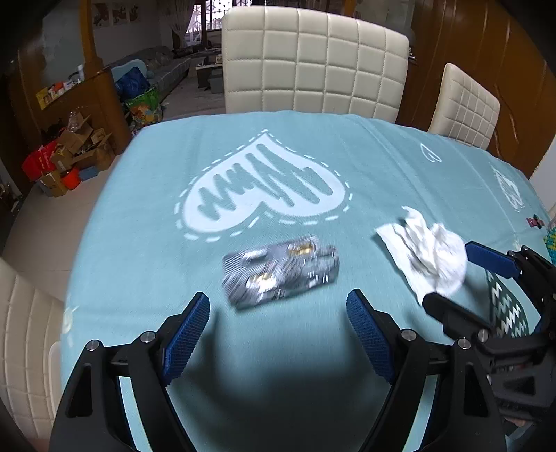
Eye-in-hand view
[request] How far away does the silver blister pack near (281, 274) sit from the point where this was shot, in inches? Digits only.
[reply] 5
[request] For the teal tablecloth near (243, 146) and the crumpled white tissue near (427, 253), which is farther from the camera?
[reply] teal tablecloth
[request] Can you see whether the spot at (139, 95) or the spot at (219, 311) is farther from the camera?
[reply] spot at (139, 95)
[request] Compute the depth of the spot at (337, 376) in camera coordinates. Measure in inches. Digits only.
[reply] 4
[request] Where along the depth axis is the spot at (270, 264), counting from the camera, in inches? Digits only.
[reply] 5
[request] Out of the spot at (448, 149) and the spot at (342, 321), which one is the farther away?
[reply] spot at (448, 149)
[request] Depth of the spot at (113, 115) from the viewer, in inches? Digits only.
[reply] 48
